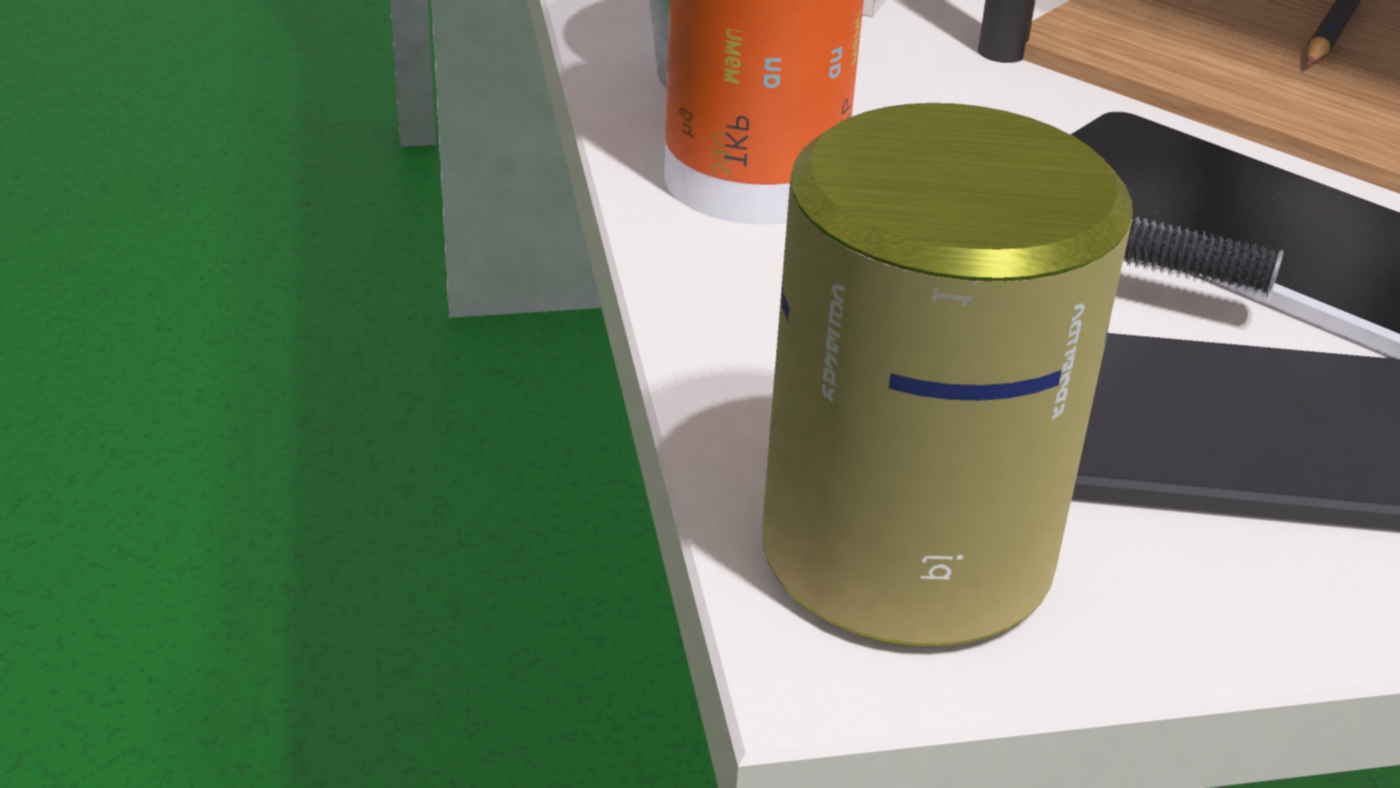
How wide is the can where the fingers would close on it?
A: 2.8 in B: 5.3 in
A
Work out how long the can is.
A: 5.0 in B: 9.4 in
A
Find the distance between the can and the camera.
A: 3.5 in B: 5.5 in C: 8.8 in D: 14.0 in
D
